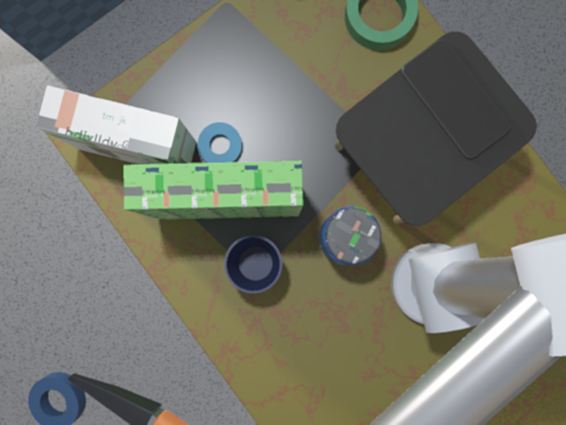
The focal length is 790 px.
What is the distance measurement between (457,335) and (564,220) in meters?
0.250

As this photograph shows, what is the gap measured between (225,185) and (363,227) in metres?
0.231

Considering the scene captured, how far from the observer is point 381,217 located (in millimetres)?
1269

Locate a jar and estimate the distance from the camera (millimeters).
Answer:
(350, 235), 1122 millimeters

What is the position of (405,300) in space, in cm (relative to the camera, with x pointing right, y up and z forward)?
(18.9, -13.6, 122.8)

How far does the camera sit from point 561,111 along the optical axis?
1.990 meters

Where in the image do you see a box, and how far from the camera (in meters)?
(214, 189), 0.995 meters

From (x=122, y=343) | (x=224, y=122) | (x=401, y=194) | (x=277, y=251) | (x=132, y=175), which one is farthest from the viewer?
(x=122, y=343)

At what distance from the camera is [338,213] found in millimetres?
1124

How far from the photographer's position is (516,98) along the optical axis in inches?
42.49

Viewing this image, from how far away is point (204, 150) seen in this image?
125.4 centimetres

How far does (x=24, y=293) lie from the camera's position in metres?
1.964

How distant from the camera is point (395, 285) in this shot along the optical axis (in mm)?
1230

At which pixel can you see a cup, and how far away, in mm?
(253,264), 1260 mm

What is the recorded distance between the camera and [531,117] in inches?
42.43

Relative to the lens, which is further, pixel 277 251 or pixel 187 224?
pixel 187 224

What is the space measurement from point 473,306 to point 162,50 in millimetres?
656

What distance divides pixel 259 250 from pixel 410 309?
25.3 cm

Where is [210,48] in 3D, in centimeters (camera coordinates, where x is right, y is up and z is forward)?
(-11.8, 26.5, 128.2)

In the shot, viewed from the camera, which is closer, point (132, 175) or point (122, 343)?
point (132, 175)
